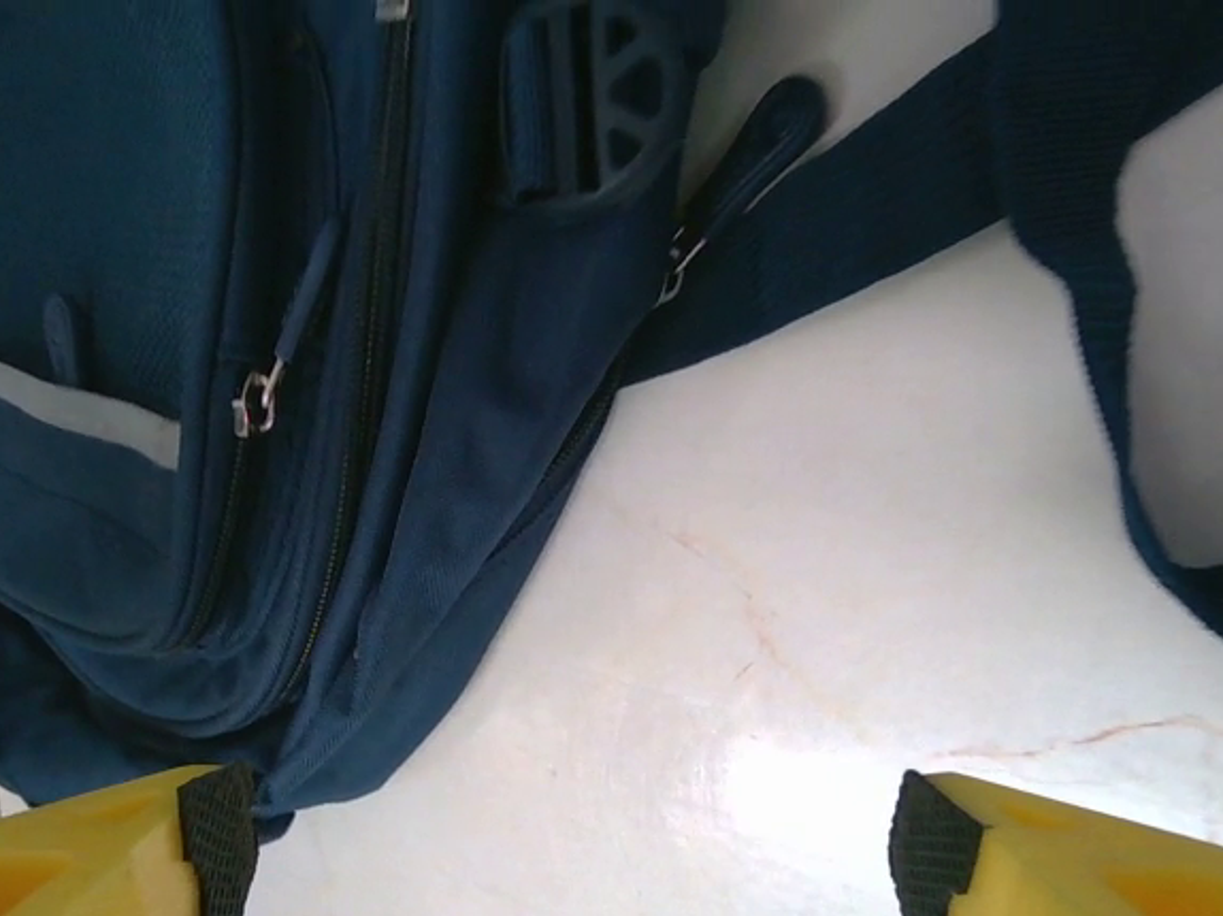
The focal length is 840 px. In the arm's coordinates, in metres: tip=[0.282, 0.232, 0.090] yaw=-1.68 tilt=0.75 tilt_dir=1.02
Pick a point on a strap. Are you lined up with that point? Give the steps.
Strap: pixel (1023, 126)
Going straight down, the gripper lands at: (849, 640)
Error right in the image ~ 0.025 m
Error up in the image ~ 0.082 m
Image right, in the arm's axes = (cos(yaw), sin(yaw)) = (cos(-1.68), sin(-1.68)) = (-0.109, -0.994)
Image up, in the arm's axes = (-sin(yaw), cos(yaw)) = (0.994, -0.109)
Move = error right * image right + error up * image up = 0.025 * (-0.109, -0.994) + 0.082 * (0.994, -0.109) = (0.079, -0.034) m
Target = tip + move = (0.282, 0.232) + (0.079, -0.034) = (0.361, 0.198) m
Distance to move = sqrt(0.079**2 + (-0.034)**2) = 0.086 m
Lined up (within 0.02 m)? 0.086 >= 0.02, so no
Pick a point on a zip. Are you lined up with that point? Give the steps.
Zip: pixel (787, 122)
Going straight down, the gripper lands at: (849, 640)
Error right in the image ~ -0.014 m
Error up in the image ~ 0.091 m
Image right, in the arm's axes = (cos(yaw), sin(yaw)) = (cos(-1.68), sin(-1.68)) = (-0.109, -0.994)
Image up, in the arm's axes = (-sin(yaw), cos(yaw)) = (0.994, -0.109)
Move = error right * image right + error up * image up = -0.014 * (-0.109, -0.994) + 0.091 * (0.994, -0.109) = (0.092, 0.004) m
Target = tip + move = (0.282, 0.232) + (0.092, 0.004) = (0.374, 0.236) m
Distance to move = sqrt(0.092**2 + 0.004**2) = 0.092 m
Lined up (within 0.02 m)? 0.092 >= 0.02, so no
